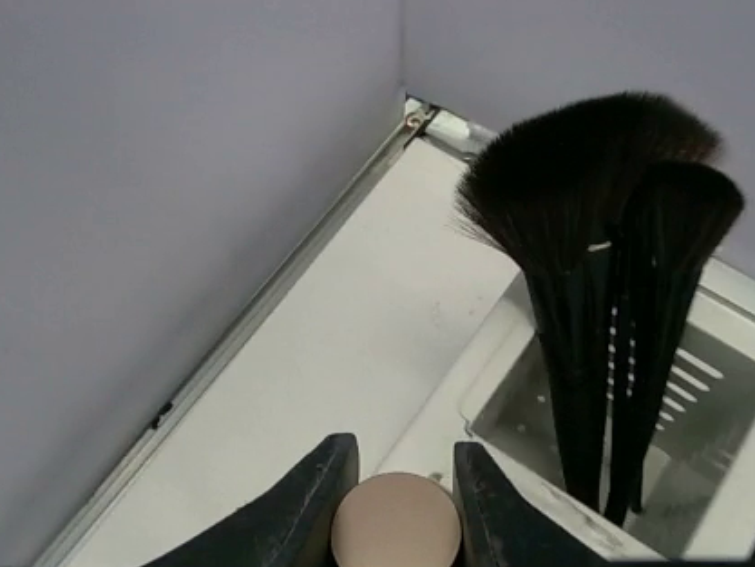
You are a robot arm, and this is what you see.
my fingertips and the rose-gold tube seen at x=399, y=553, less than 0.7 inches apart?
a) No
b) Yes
a
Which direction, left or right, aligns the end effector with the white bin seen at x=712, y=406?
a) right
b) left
a
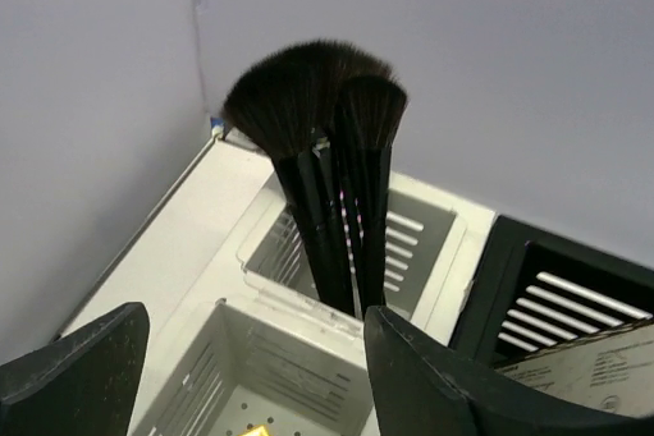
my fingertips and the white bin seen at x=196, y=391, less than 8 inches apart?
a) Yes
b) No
a
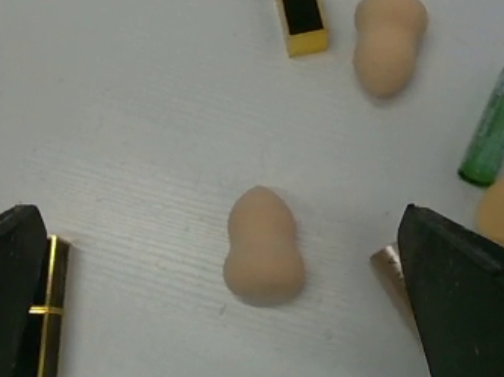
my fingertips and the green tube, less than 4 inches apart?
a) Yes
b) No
b
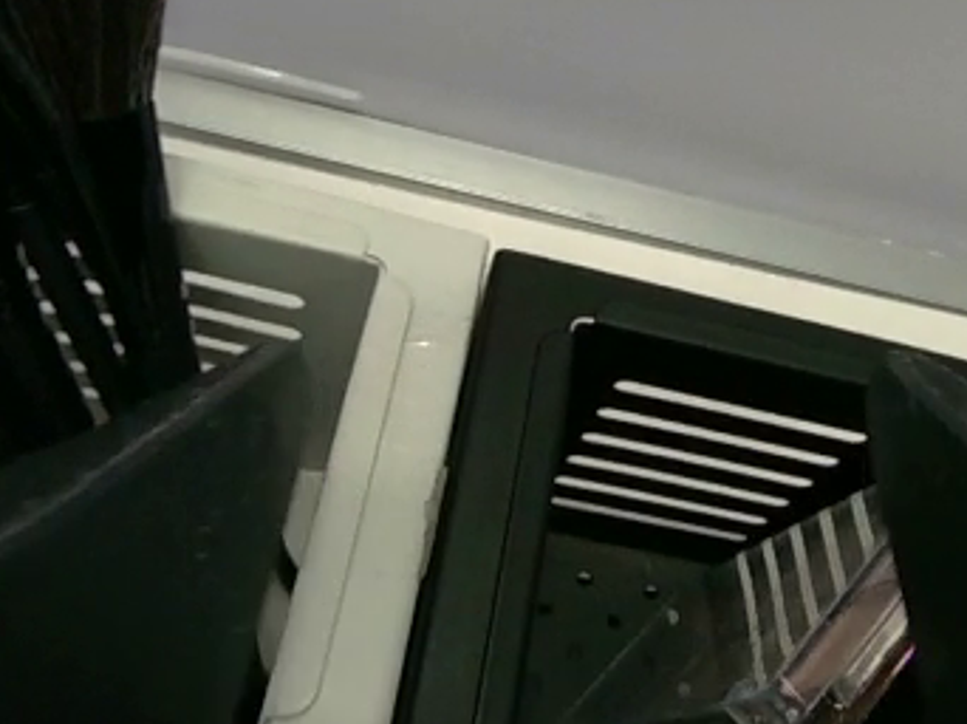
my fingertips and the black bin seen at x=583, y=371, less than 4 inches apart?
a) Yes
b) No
a
